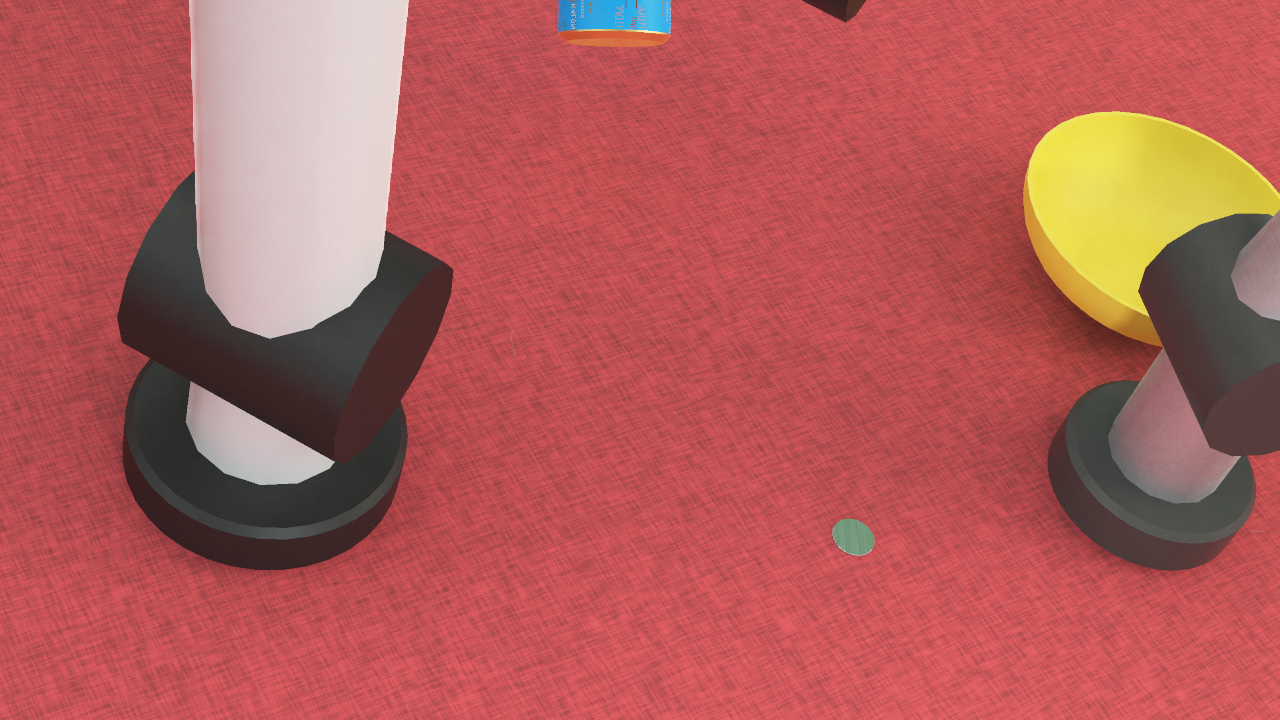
Find the distance between the bowl located at 1127,205 and the camera.
Answer: 1345 mm
Next, the distance between the bowl located at 1127,205 and the coin located at 853,537.
Answer: 359 mm
How far is the spot at 1206,429 to the spot at 879,597?
Answer: 192 mm
What is the Euclidean distance between the spot at 1230,521 and the spot at 362,707?
Answer: 497 mm
camera to the coin located at 853,537 distance pls
Answer: 1124 mm
Judge whether the spot at 1230,521 lies more than 500 mm away from the camera.
Answer: Yes
Which is nearer to the camera, would you say: the spot at 1206,429 or the spot at 274,131?
Answer: The spot at 274,131
Could you work out the distance between the spot at 274,131 and the spot at 501,216?
Answer: 427 mm
